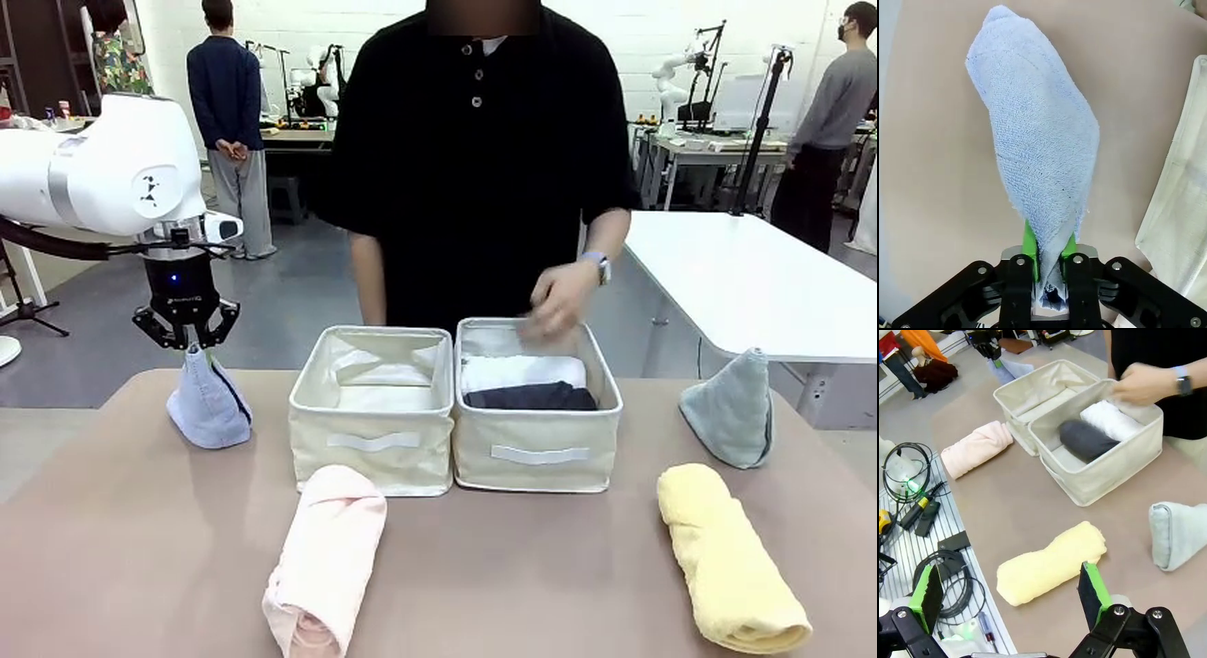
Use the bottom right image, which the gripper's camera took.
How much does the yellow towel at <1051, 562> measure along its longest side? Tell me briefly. Probably 0.241 m.
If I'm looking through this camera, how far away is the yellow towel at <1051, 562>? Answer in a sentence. I'd say 0.489 m.
